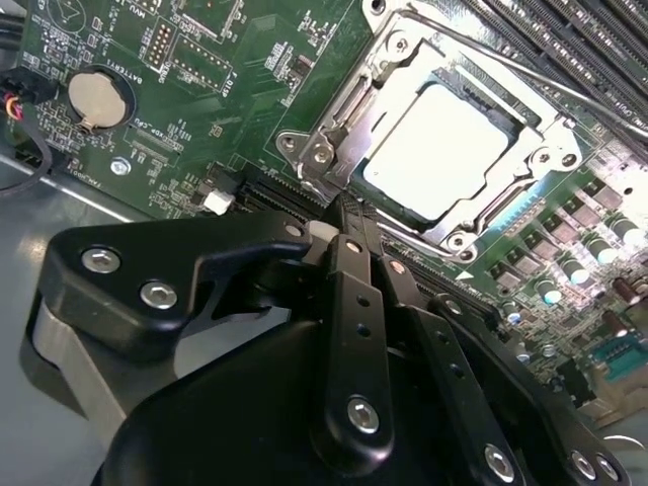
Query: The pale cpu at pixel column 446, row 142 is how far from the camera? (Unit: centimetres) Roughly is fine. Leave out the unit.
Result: 14
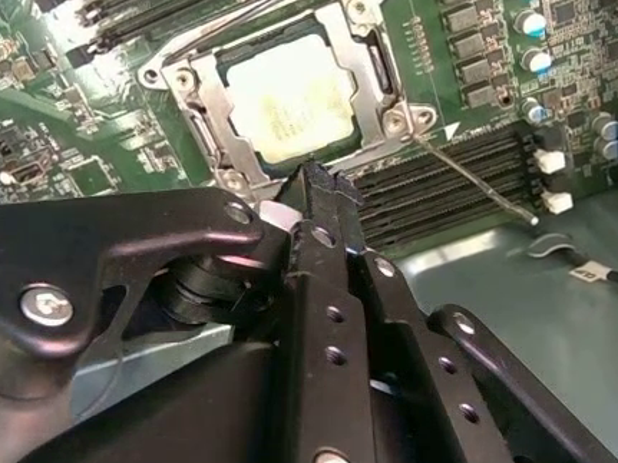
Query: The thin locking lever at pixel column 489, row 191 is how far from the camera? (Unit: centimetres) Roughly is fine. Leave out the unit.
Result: 25
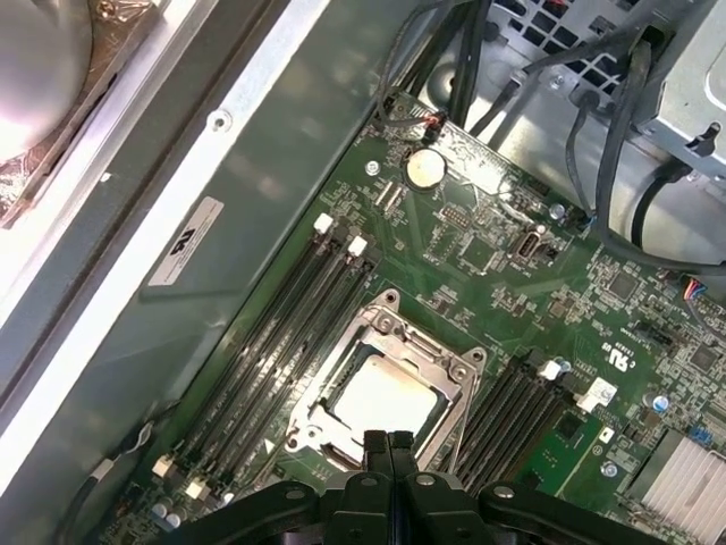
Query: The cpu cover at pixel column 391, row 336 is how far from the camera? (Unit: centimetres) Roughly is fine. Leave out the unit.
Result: 23
